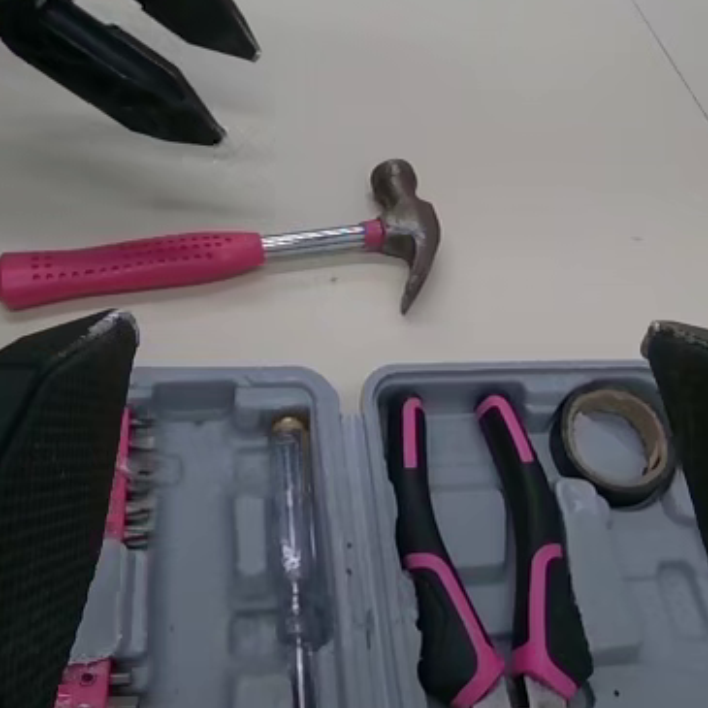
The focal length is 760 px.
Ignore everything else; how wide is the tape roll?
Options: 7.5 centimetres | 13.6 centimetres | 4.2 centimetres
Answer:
4.2 centimetres
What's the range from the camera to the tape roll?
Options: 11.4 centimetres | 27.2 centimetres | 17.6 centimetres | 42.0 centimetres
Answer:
27.2 centimetres
